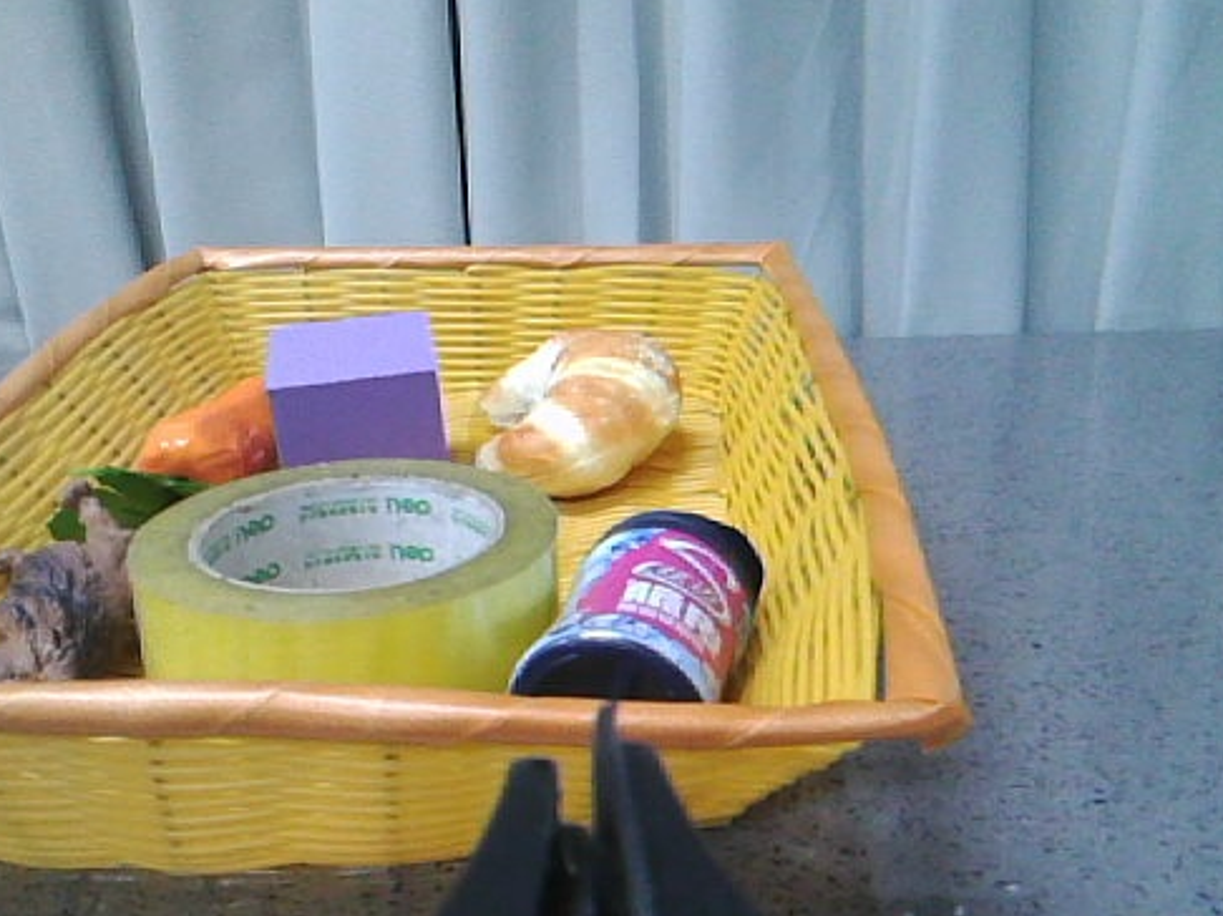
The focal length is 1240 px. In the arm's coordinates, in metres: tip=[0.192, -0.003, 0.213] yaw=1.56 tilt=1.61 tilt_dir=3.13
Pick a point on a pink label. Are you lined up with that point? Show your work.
Pink label: pixel (647, 610)
Going straight down, the gripper lands: below the picture
Error right in the picture: about 0.012 m
Error up in the picture: about 0.162 m
Picture right, in the arm's axes = (cos(yaw), sin(yaw)) = (cos(1.56), sin(1.56)) = (0.011, 1.000)
Picture up, in the arm's axes = (-sin(yaw), cos(yaw)) = (-1.000, 0.011)
Move = error right * picture right + error up * picture up = 0.012 * (0.011, 1.000) + 0.162 * (-1.000, 0.011) = (-0.162, 0.014) m
New position = tip + move = (0.192, -0.003) + (-0.162, 0.014) = (0.030, 0.011) m
Length of the move = sqrt((-0.162)^2 + 0.014^2) = 0.163 m
Lined up (within 0.02 m)? 0.163 >= 0.02, so no
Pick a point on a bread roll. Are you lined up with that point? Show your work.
Bread roll: pixel (577, 411)
Going straight down, the gripper lands: below the picture
Error right in the picture: about -0.004 m
Error up in the picture: about 0.344 m
Picture right, in the arm's axes = (cos(yaw), sin(yaw)) = (cos(1.56), sin(1.56)) = (0.011, 1.000)
Picture up, in the arm's axes = (-sin(yaw), cos(yaw)) = (-1.000, 0.011)
Move = error right * picture right + error up * picture up = -0.004 * (0.011, 1.000) + 0.344 * (-1.000, 0.011) = (-0.344, 0.000) m
New position = tip + move = (0.192, -0.003) + (-0.344, 0.000) = (-0.152, -0.003) m
Length of the move = sqrt((-0.344)^2 + 0.000^2) = 0.344 m
Lined up (within 0.02 m)? 0.344 >= 0.02, so no
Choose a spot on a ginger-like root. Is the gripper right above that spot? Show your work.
Ginger-like root: pixel (51, 610)
Going straight down, the gripper lands: below the picture
Error right in the picture: about -0.145 m
Error up in the picture: about 0.205 m
Picture right, in the arm's axes = (cos(yaw), sin(yaw)) = (cos(1.56), sin(1.56)) = (0.011, 1.000)
Picture up, in the arm's axes = (-sin(yaw), cos(yaw)) = (-1.000, 0.011)
Move = error right * picture right + error up * picture up = -0.145 * (0.011, 1.000) + 0.205 * (-1.000, 0.011) = (-0.207, -0.143) m
New position = tip + move = (0.192, -0.003) + (-0.207, -0.143) = (-0.015, -0.146) m
Length of the move = sqrt((-0.207)^2 + (-0.143)^2) = 0.252 m
Lined up (within 0.02 m)? 0.252 >= 0.02, so no
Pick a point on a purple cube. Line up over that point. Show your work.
Purple cube: pixel (358, 386)
Going straight down, the gripper lands: below the picture
Error right in the picture: about -0.081 m
Error up in the picture: about 0.327 m
Picture right, in the arm's axes = (cos(yaw), sin(yaw)) = (cos(1.56), sin(1.56)) = (0.011, 1.000)
Picture up, in the arm's axes = (-sin(yaw), cos(yaw)) = (-1.000, 0.011)
Move = error right * picture right + error up * picture up = -0.081 * (0.011, 1.000) + 0.327 * (-1.000, 0.011) = (-0.328, -0.077) m
New position = tip + move = (0.192, -0.003) + (-0.328, -0.077) = (-0.136, -0.080) m
Length of the move = sqrt((-0.328)^2 + (-0.077)^2) = 0.337 m
Lined up to begin with (within 0.02 m)? 0.337 >= 0.02, so no
